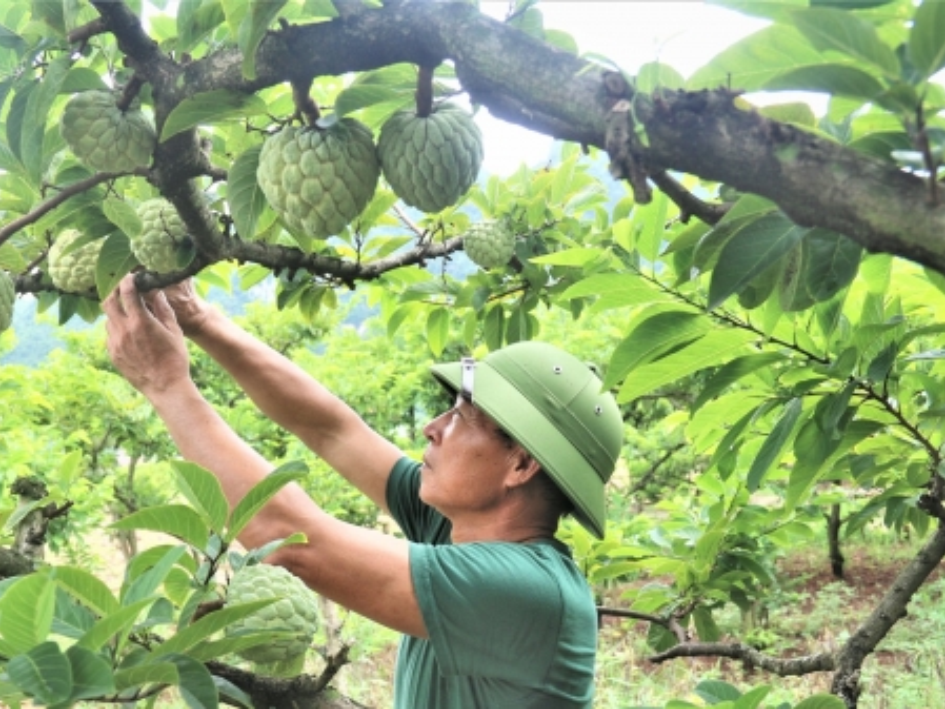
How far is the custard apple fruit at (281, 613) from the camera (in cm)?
123.3
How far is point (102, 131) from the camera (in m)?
1.119
